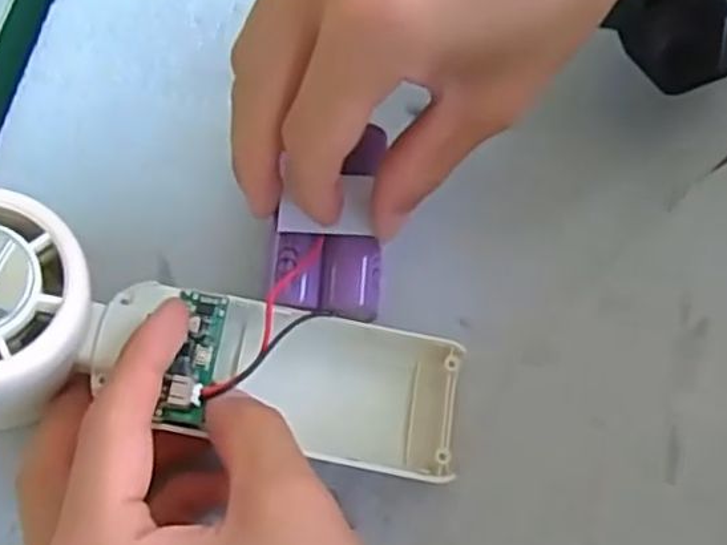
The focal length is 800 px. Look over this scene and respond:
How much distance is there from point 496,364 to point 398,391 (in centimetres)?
3.5

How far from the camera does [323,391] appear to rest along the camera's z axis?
0.241 metres

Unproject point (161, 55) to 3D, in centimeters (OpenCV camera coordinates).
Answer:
(-7.4, -8.0, 29.2)

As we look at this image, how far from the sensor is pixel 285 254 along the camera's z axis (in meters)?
0.246

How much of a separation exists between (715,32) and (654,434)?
120 millimetres

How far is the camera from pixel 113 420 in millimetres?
189

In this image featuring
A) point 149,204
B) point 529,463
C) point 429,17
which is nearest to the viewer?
point 429,17

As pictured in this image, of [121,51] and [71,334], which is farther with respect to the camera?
[121,51]

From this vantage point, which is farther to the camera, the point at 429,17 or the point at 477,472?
the point at 477,472

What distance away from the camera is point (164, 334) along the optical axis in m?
0.209

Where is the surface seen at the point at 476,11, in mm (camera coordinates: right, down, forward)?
(25, -59, 184)

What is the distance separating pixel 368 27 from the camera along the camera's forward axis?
0.585 feet

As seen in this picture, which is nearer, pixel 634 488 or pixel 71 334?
pixel 71 334

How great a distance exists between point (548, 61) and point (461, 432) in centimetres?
11.3

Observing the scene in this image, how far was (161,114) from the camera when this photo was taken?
0.283 meters

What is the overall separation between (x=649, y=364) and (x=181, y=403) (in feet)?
0.473

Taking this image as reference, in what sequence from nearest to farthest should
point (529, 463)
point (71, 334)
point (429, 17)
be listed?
point (429, 17), point (71, 334), point (529, 463)

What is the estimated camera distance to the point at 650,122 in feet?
0.955

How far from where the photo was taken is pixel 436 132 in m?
0.215

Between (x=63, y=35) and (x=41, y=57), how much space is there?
12 mm

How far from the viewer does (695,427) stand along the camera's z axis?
0.250 m

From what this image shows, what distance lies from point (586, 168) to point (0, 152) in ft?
0.668

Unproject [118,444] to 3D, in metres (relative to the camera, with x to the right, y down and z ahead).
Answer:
(-0.058, 0.041, 0.186)
